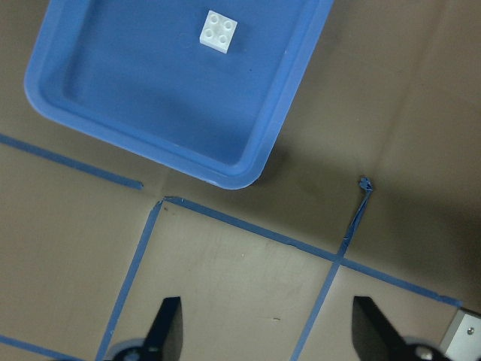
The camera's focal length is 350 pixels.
alignment move for the block seen at (219, 28)?
Answer:
Left: 3.7 centimetres; up: 19.9 centimetres.
